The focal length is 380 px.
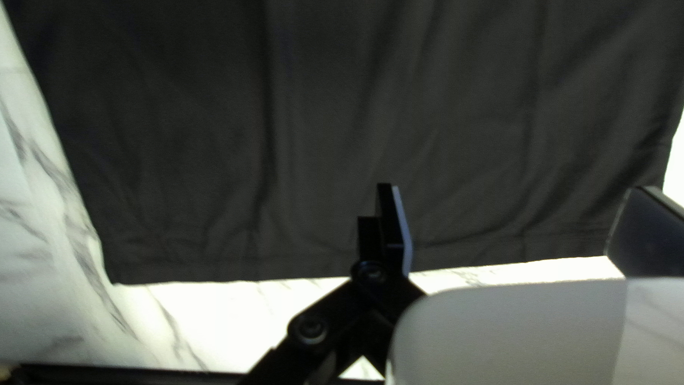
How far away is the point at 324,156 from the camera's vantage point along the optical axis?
0.996 feet

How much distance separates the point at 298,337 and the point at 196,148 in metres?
0.255

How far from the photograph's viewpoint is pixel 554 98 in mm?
271

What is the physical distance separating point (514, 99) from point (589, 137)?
0.064 m

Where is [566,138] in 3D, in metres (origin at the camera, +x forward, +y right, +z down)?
(0.281, 0.163, -0.047)

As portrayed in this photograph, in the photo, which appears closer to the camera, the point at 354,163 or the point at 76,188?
the point at 354,163

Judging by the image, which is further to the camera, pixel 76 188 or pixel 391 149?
pixel 76 188

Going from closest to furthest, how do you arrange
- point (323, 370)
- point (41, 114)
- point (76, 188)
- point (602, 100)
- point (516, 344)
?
point (516, 344) → point (323, 370) → point (602, 100) → point (41, 114) → point (76, 188)

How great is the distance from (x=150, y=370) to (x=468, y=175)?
38.2cm

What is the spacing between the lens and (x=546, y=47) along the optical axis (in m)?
0.259

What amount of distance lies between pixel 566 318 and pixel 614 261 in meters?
0.097

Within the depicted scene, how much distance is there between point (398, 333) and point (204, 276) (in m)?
0.317

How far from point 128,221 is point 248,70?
6.87 inches

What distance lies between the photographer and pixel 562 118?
0.905 ft

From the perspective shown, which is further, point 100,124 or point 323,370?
point 100,124

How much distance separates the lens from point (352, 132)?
294 millimetres

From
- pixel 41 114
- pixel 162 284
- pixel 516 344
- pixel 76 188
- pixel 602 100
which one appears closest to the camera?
pixel 516 344

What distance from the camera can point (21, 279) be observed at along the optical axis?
14.83 inches

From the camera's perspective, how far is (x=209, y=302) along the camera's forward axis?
0.371 meters

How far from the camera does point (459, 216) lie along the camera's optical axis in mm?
314

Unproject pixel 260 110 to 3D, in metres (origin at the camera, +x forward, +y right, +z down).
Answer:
(0.293, -0.064, -0.069)

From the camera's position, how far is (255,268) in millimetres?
349

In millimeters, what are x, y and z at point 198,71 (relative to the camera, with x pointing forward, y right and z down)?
(285, -107, -96)
